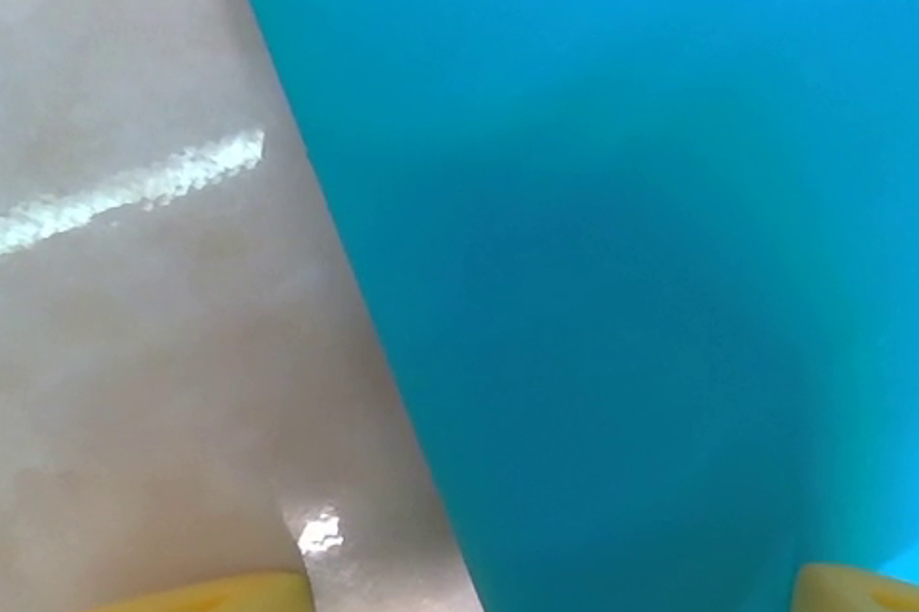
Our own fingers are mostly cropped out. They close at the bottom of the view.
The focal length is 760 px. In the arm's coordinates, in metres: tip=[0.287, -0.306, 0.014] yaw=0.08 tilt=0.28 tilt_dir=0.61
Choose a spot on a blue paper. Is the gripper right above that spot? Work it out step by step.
Blue paper: at (718, 156)
Going straight down, the gripper lands at: (544, 586)
Error right in the picture ≈ 0.018 m
Error up in the picture ≈ 0.053 m
Picture right, in the arm's axes = (cos(yaw), sin(yaw)) = (cos(0.08), sin(0.08)) = (0.997, 0.080)
Picture up, in the arm's axes = (-sin(yaw), cos(yaw)) = (-0.080, 0.997)
Move = error right × picture right + error up × picture up = 0.018 × (0.997, 0.080) + 0.053 × (-0.080, 0.997) = (0.014, 0.054) m
New position = tip + move = (0.287, -0.306) + (0.014, 0.054) = (0.301, -0.252) m
Length of the move = √(0.014² + 0.054²) = 0.056 m
Lined up (within 0.02 m)? 0.056 ≥ 0.02, so no
